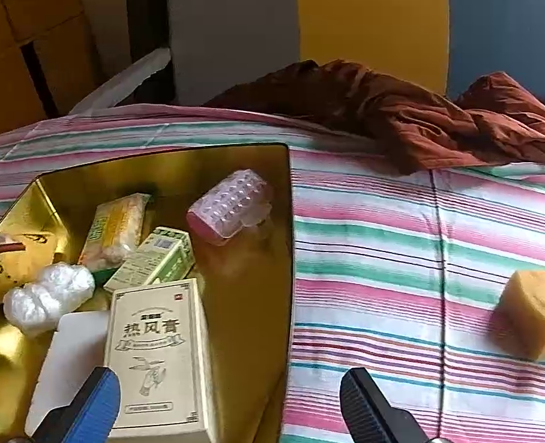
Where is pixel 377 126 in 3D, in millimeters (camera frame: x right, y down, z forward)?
(114, -104, 380)

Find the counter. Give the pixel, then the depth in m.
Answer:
(388,272), 0.271 m

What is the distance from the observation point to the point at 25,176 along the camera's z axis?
467 mm

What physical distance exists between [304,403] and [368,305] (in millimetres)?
85

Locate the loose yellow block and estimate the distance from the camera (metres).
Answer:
(541, 311), 0.199 metres

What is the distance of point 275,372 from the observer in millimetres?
217

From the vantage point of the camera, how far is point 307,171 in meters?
0.379

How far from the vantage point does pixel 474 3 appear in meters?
0.695

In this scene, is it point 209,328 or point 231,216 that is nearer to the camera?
point 209,328

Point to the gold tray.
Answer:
(280, 332)

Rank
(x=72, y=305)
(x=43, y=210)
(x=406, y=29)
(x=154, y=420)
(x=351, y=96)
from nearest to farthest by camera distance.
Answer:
(x=154, y=420) → (x=72, y=305) → (x=43, y=210) → (x=351, y=96) → (x=406, y=29)

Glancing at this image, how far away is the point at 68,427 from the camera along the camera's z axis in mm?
69

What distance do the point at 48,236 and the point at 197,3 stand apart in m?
0.859

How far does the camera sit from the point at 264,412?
7.78 inches

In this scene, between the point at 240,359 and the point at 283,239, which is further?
the point at 283,239

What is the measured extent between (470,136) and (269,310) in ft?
1.035

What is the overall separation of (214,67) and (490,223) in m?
0.871

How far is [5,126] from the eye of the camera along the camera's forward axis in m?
0.921

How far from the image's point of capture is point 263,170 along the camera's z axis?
1.085ft

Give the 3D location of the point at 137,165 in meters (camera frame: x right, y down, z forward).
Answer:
(-0.130, -0.058, 0.343)
